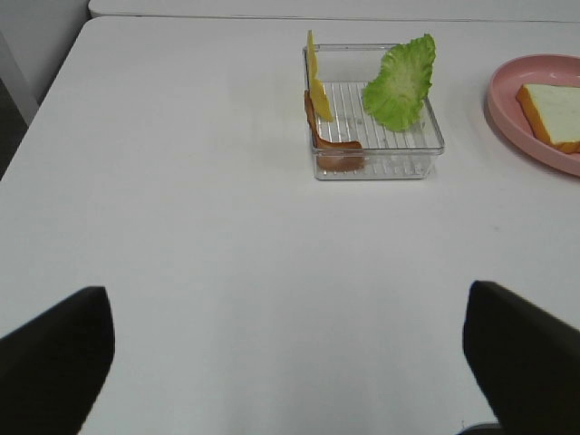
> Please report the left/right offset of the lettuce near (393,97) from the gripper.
Right by 127 mm.
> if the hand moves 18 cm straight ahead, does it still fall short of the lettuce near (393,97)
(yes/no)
Yes.
